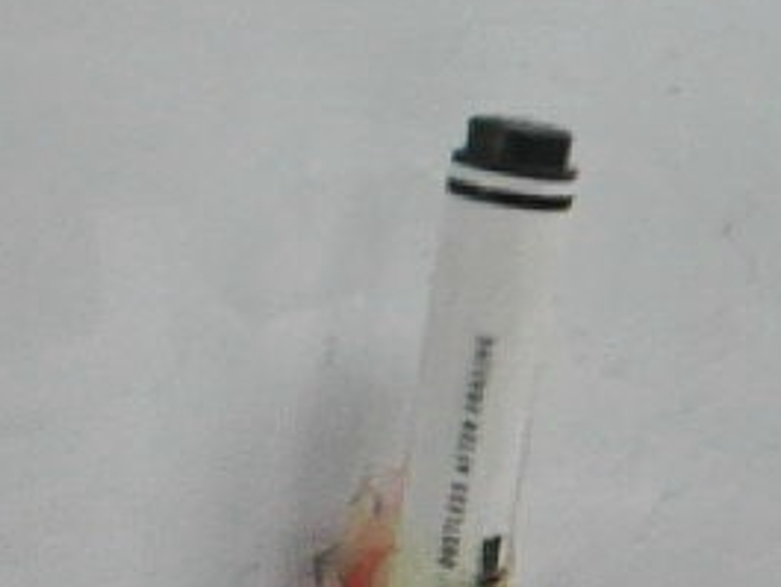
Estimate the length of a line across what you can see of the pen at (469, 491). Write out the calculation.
Actual span ~ 1.4 cm
Edges: (407, 481), (517, 499)
Span in pixels = sqrt((517 - 407)**2 + (499 - 481)**2) = 111 px
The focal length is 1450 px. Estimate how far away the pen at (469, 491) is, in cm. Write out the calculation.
Distance = focal length * actual span / span in pixels = 1450 * 1.4 / 111 = 18.3 cm
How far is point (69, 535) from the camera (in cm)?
17.0
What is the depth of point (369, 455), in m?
0.192
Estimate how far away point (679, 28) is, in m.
0.200
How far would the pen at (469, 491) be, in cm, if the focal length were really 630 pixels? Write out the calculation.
Distance = focal length * actual span / span in pixels = 630 * 1.4 / 111 = 7.9 cm
